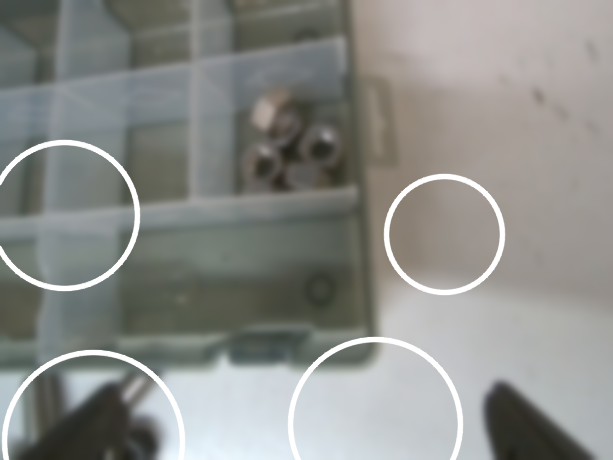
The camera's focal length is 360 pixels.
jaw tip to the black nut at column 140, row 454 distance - 14 centimeters.
